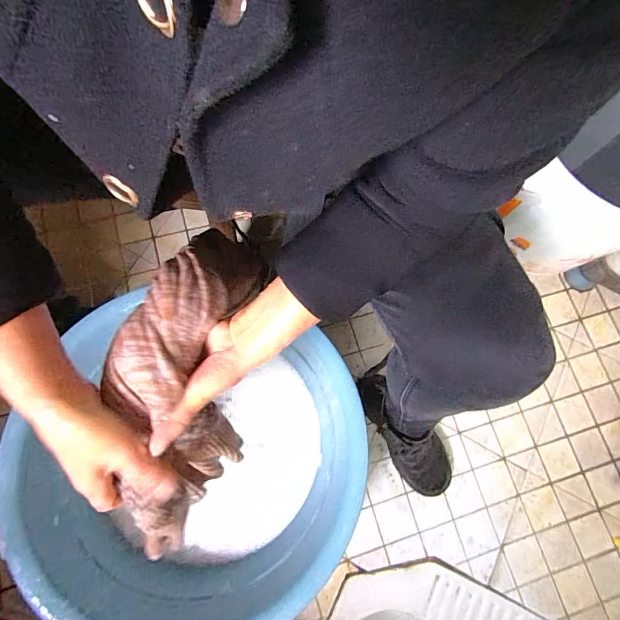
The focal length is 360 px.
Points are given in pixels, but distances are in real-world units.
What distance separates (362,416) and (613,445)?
563 mm

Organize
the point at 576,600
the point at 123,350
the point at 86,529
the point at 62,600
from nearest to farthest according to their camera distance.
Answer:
the point at 123,350
the point at 62,600
the point at 86,529
the point at 576,600

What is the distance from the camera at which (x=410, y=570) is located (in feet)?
2.151

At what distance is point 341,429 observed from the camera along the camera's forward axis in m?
0.557

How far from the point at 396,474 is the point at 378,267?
53.3 centimetres

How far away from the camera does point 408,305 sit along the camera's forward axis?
31.3 centimetres

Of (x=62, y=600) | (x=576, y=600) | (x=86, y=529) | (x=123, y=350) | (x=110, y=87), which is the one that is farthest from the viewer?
(x=576, y=600)

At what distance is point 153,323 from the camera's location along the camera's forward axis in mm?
303

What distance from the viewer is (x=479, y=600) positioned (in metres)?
0.651

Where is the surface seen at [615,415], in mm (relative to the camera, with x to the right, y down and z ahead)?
(619, 214, 732)

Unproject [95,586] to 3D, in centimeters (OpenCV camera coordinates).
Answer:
(-29.2, 37.6, 49.2)

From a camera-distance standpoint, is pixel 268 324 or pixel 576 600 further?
pixel 576 600

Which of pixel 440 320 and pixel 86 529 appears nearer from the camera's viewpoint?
pixel 440 320

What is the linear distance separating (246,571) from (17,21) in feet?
2.094

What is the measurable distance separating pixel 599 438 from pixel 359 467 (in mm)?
548

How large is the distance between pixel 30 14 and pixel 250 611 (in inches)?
24.16

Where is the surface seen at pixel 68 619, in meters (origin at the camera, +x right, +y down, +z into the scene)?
(-0.295, 0.379, 0.441)

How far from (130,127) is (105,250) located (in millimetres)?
642

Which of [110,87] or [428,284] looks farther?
[428,284]

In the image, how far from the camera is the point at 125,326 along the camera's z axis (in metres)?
0.306

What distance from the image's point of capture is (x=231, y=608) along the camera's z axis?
488 mm

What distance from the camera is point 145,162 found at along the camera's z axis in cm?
20.8

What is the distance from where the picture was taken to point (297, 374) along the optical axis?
67.2cm
